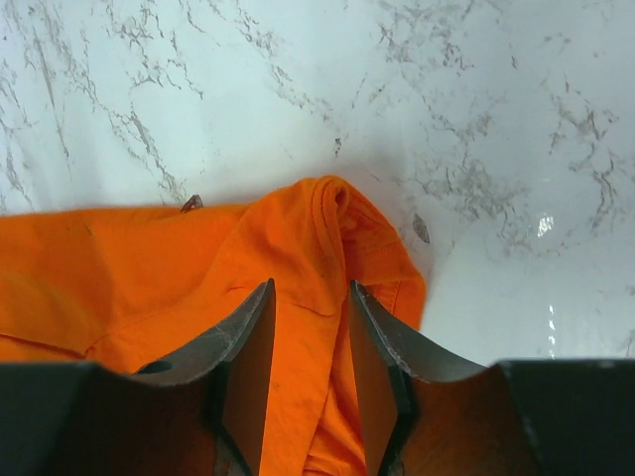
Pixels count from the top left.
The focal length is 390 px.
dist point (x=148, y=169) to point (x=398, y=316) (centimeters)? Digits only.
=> 17.4
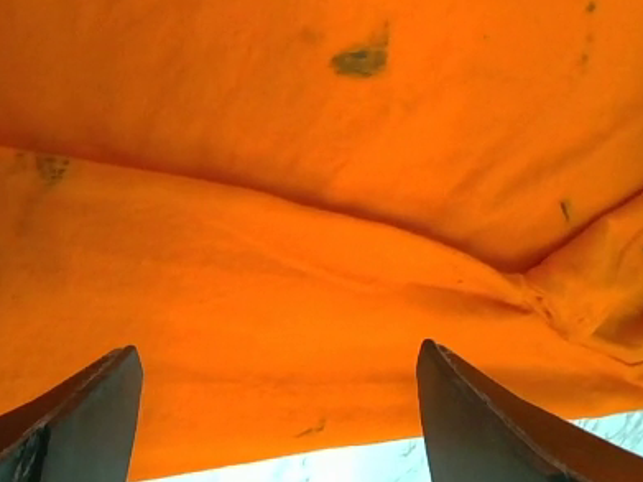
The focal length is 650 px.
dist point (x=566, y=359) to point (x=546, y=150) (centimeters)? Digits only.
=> 13.4
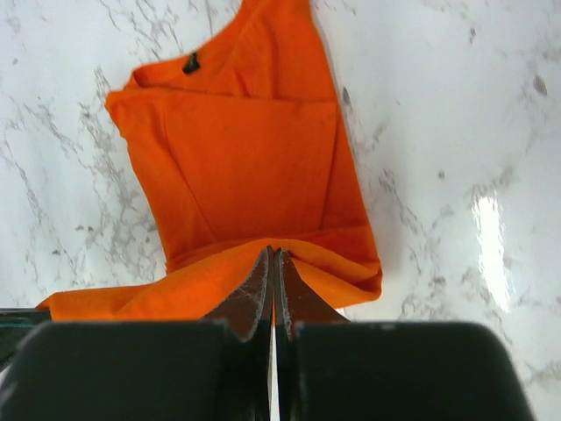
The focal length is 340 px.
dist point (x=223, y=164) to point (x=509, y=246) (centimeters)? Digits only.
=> 23.7
